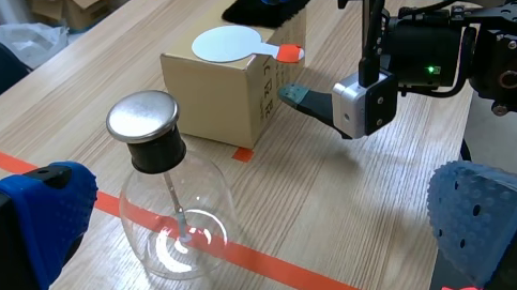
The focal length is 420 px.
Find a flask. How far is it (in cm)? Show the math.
Position in the image: (177, 211)
Opposite edges: (120, 198), (218, 169)
Size in the image = √((218 − 120)² + (198 − 169)²) = 102 px
Real size ≈ 7.8 cm
Depth = focal length × real size ÷ size in the image = 420 × 7.8 ÷ 102 = 32.1 cm
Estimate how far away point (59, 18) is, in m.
2.303
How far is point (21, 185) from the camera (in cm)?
8.5
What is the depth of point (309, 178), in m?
0.419
